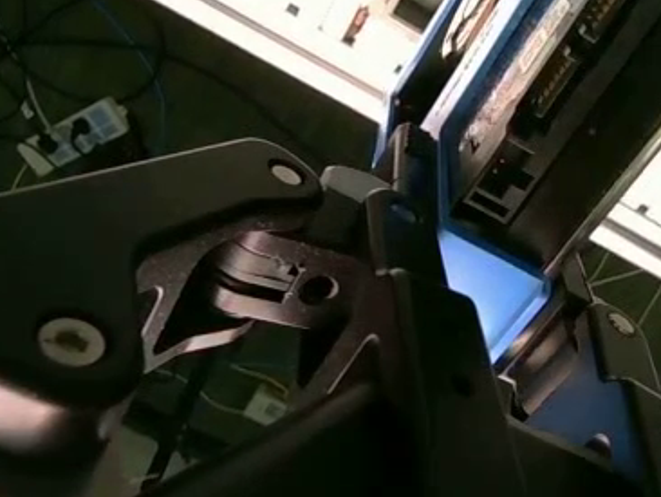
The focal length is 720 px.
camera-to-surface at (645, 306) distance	151.8 cm
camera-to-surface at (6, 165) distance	154.9 cm
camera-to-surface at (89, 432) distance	7.0 cm
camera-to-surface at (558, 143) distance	12.9 cm
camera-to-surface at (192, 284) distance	10.9 cm
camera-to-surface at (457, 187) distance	13.9 cm
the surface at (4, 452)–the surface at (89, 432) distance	0.8 cm
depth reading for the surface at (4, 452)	7.0 cm
